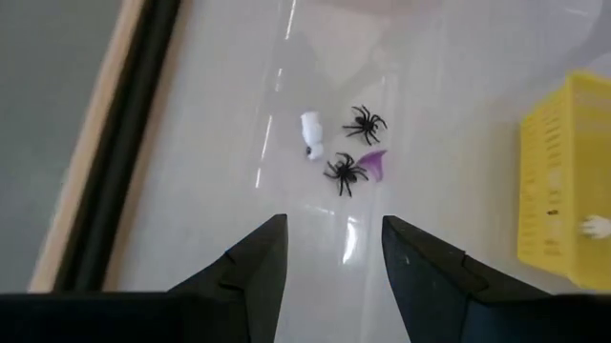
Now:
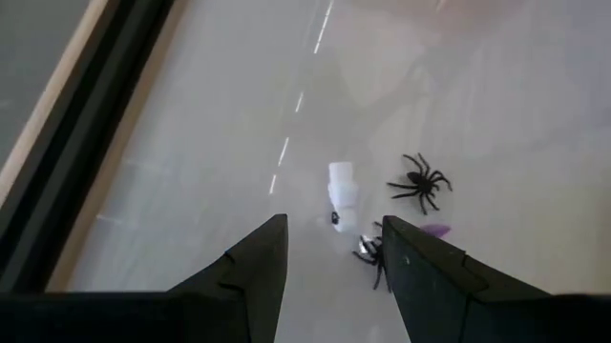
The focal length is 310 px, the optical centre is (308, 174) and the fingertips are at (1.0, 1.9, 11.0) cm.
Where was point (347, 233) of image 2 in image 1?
[318, 160]
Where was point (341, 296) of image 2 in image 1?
[317, 201]
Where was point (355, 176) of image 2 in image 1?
[320, 120]
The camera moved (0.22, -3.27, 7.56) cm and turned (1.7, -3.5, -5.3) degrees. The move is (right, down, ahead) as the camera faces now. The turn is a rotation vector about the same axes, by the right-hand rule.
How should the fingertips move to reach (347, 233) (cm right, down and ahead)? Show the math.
In image 1: (318, 160)
Lens distortion: small
Corrected for the turn = (318, 160) rotated by (-1.7, 3.5, 5.3) degrees = (338, 171)
Shift in y = 171 - 233 = -62 px
Pixels from centre = 171 - 174 = -3 px
Depth = (focal length * move down - pixels from centre * move ahead) / shift = (310 * (-3.27) - (-3) * 7.56) / (-62) = (-1013.7 - (-22.68)) / (-62) = -991.02 / (-62) = 16.0 cm
Right of the camera = (x - centre x) * depth / focal length = (347 - 308) * 16.0 / 310 = 2.0 cm
Down from the camera = (y - centre y) * depth / focal length = (233 - 174) * 16.0 / 310 = 3.0 cm
From the fingertips = (right, down, depth) - fingertips = (2.0, 3.0, 16.0) - (1.0, 1.9, 11.0) = (1.0, 1.1, 5.0) cm
Would the fingertips close on that exact spot? no
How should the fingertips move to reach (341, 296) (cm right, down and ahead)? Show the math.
In image 1: (317, 201)
Lens distortion: small
Corrected for the turn = (317, 201) rotated by (-1.7, 3.5, 5.3) degrees = (333, 212)
Shift in y = 212 - 296 = -84 px
Pixels from centre = 212 - 174 = 38 px
Depth = (focal length * move down - pixels from centre * move ahead) / shift = (310 * (-3.27) - 38 * 7.56) / (-84) = (-1013.7 - 287.28) / (-84) = -1300.98 / (-84) = 15.5 cm
Right of the camera = (x - centre x) * depth / focal length = (341 - 308) * 15.5 / 310 = 1.6 cm
Down from the camera = (y - centre y) * depth / focal length = (296 - 174) * 15.5 / 310 = 6.1 cm
From the fingertips = (right, down, depth) - fingertips = (1.6, 6.1, 15.5) - (1.0, 1.9, 11.0) = (0.6, 4.2, 4.5) cm
Would the fingertips close on that exact spot? no
